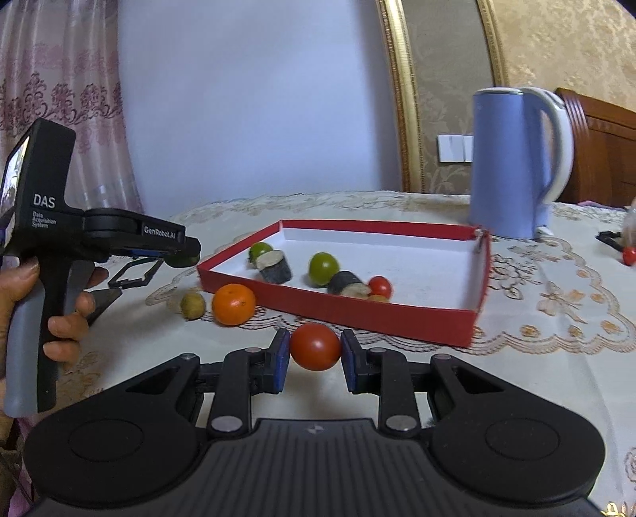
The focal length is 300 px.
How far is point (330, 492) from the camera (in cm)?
3.9
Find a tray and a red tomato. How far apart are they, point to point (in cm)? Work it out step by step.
Tray: at (358, 314), depth ~ 24.4 cm
Red tomato: at (315, 346), depth ~ 12.7 cm
Gap across the image ~ 3.7 cm
Depth gap = 24.4 - 12.7 = 11.7 cm
Straight-line distance = sqrt(gap across the image**2 + depth gap**2) = sqrt(3.7**2 + 11.7**2) = 12.3 cm
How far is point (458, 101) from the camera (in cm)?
77.8
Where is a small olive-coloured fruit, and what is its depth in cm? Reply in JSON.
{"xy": [193, 305], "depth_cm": 29.8}
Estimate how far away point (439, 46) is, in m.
0.715
